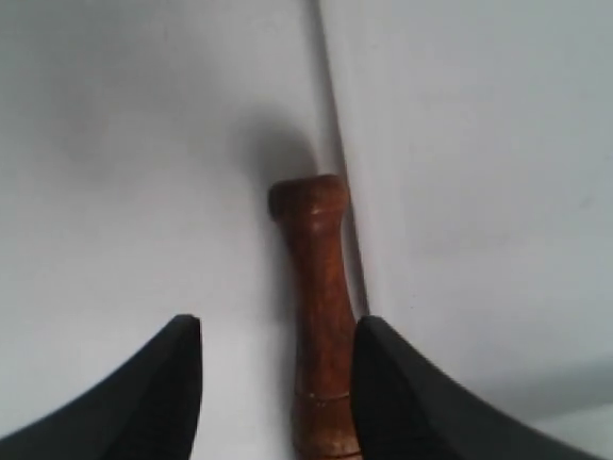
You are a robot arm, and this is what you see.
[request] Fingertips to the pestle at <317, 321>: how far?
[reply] 41 millimetres
